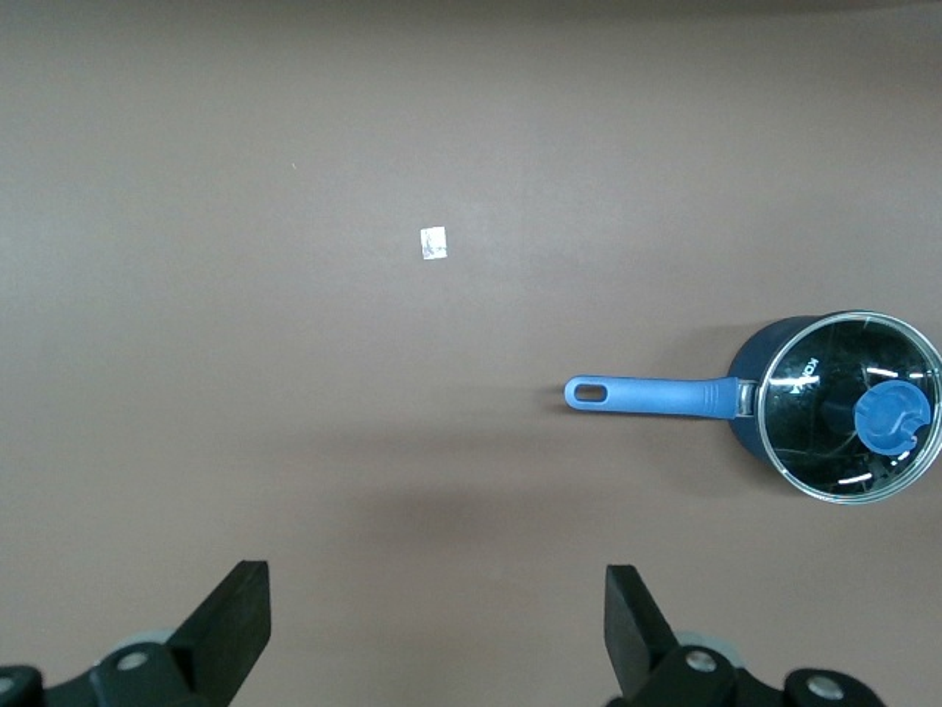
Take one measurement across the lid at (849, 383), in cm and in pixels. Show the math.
Physical size ≈ 17.0 cm
Edges: (849, 312), (849, 503)
Size in pixels = 503 - 312 = 191 px
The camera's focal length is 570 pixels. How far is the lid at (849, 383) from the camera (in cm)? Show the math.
Depth = focal length * physical size / size in pixels = 570 * 17.0 / 191 = 50.7 cm
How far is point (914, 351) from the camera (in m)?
0.511
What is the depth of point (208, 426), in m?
0.589
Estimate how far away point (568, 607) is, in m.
0.601
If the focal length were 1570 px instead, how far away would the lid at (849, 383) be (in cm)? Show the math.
Depth = focal length * physical size / size in pixels = 1570 * 17.0 / 191 = 139.7 cm
